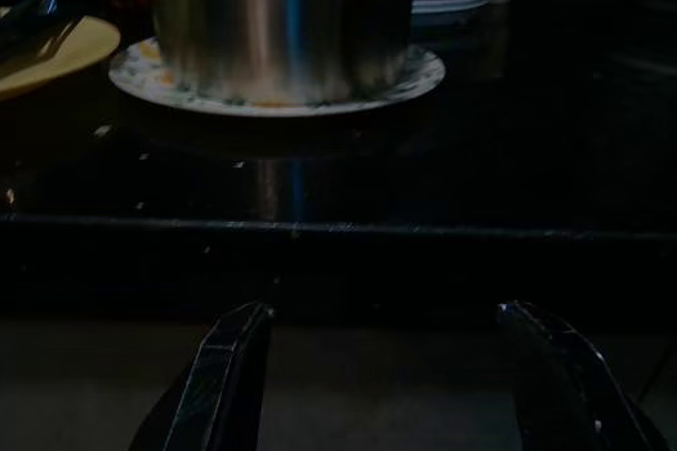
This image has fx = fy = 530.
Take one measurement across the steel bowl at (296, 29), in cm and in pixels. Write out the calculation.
True size ~ 13.5 cm
Edge pixels: (156, 29), (409, 29)
Apparent size = 409 - 156 = 253 px
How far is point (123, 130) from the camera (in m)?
0.251
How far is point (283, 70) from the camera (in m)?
0.263
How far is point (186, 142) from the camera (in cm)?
24.3
